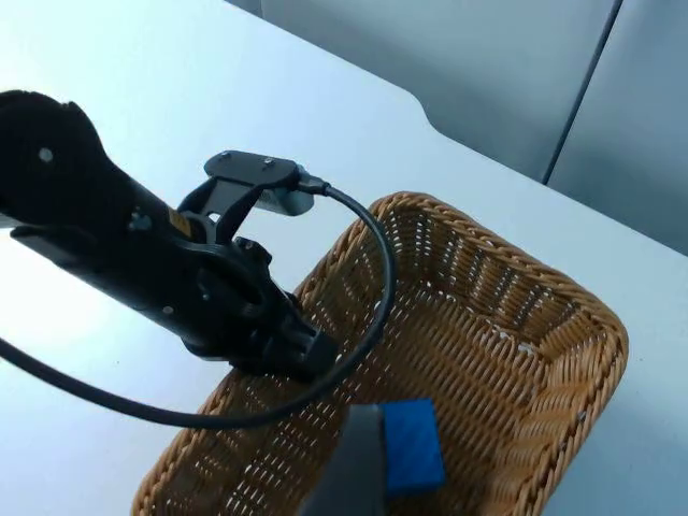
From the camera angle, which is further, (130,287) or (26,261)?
(26,261)

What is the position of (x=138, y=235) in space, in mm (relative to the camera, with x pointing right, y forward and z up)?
(-86, 275, 17)

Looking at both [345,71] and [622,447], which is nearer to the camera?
[622,447]

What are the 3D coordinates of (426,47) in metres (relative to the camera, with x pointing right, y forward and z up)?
(0.083, 0.654, 0.228)

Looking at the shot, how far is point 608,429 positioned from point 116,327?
1.204ft

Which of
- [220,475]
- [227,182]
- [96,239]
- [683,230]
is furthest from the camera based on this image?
[683,230]

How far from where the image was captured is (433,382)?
47.1 centimetres

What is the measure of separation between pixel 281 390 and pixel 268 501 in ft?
0.24

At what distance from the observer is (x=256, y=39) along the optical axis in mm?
658

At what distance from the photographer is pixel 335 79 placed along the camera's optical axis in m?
0.63

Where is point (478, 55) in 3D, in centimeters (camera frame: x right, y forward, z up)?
(12.7, 61.9, 20.9)

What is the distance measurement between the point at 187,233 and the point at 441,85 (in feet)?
1.48

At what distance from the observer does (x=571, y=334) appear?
1.452 feet

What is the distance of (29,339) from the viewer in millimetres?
499

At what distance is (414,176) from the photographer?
0.57m

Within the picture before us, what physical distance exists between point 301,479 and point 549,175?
0.41 meters

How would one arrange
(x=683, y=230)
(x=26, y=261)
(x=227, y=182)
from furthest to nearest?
1. (x=683, y=230)
2. (x=26, y=261)
3. (x=227, y=182)

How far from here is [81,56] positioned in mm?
647

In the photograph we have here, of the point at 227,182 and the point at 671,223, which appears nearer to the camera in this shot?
the point at 227,182

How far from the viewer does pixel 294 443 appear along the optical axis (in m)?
0.45

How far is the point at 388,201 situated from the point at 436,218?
3.6 centimetres

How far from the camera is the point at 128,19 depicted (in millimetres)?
673

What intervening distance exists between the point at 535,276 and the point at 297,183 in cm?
18.3
